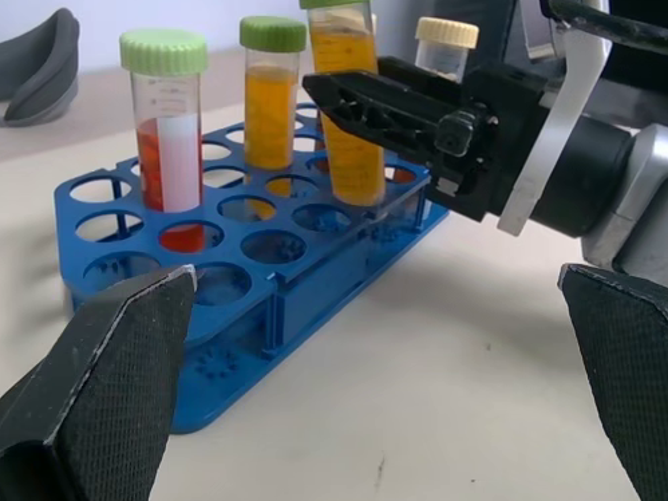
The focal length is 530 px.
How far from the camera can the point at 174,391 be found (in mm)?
89

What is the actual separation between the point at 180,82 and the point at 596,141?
164mm

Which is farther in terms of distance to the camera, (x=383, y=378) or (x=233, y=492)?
(x=383, y=378)

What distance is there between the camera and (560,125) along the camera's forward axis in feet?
0.599

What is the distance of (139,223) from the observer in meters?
0.245

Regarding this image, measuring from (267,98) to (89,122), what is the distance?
25.8cm

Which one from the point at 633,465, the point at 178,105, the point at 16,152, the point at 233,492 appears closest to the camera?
the point at 633,465

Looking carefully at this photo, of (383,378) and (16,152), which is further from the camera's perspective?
(16,152)

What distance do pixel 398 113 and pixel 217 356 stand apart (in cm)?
12.3

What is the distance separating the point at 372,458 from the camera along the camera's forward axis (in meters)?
0.191

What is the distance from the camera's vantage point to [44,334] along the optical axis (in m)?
0.232

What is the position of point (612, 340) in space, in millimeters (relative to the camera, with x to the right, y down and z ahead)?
(44, 14, 85)

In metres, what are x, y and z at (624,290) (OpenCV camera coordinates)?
(0.045, 0.006, 0.082)

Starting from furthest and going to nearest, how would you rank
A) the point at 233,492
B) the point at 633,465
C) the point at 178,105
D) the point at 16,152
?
the point at 16,152
the point at 178,105
the point at 233,492
the point at 633,465

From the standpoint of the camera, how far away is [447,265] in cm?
30.8

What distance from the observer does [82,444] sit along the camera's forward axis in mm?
60

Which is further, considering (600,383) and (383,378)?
(383,378)

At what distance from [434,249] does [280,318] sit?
13.7 cm

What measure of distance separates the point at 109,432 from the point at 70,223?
0.189 m

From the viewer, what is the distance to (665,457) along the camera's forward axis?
7.2 centimetres

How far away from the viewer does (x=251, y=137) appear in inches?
11.35

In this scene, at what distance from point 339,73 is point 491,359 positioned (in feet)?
0.472

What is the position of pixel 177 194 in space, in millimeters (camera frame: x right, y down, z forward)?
(-71, -25, 239)
